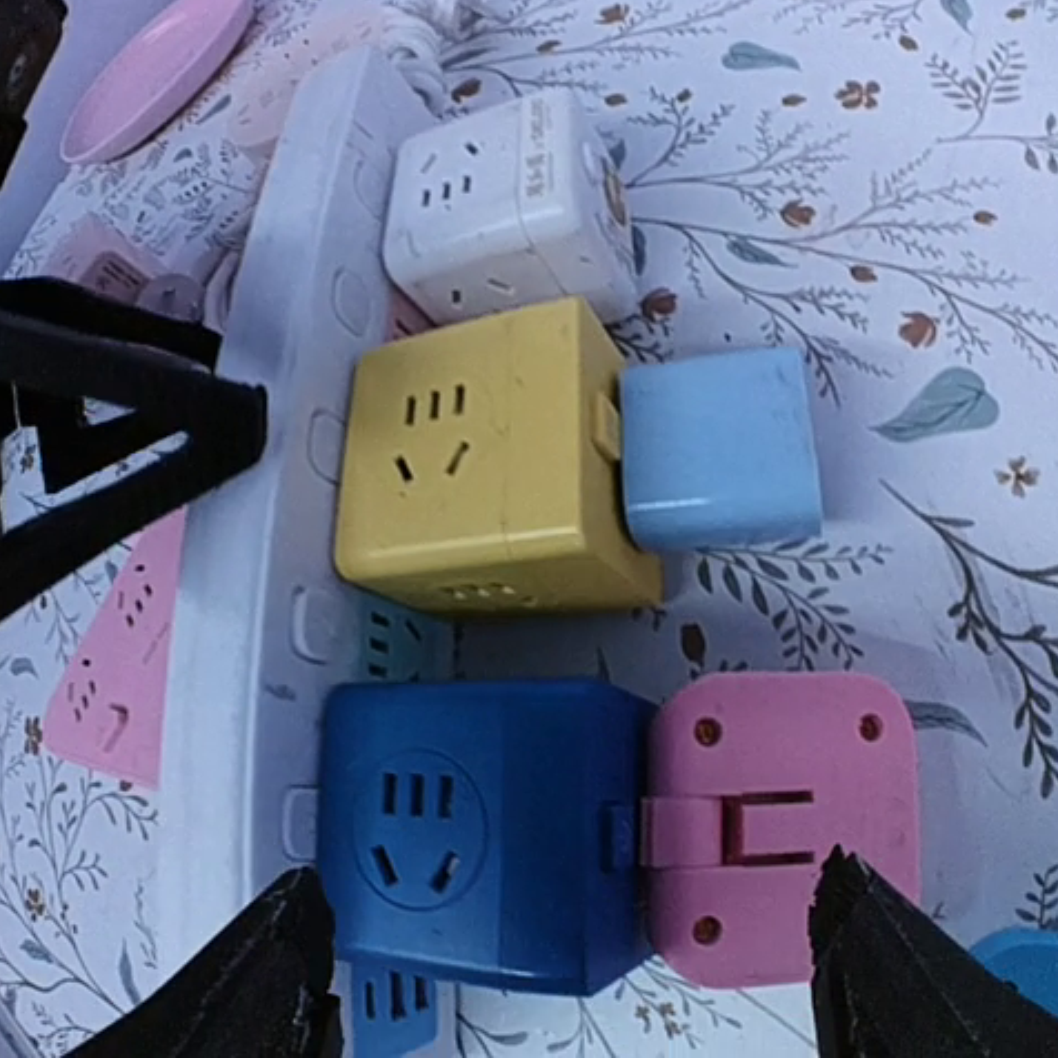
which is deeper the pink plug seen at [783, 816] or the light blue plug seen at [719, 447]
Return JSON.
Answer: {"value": "light blue plug"}
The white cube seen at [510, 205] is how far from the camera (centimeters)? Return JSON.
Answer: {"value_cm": 17.9}
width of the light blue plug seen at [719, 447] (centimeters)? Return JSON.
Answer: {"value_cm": 4.1}
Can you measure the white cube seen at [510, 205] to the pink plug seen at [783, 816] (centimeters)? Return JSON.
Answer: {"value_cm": 15.3}
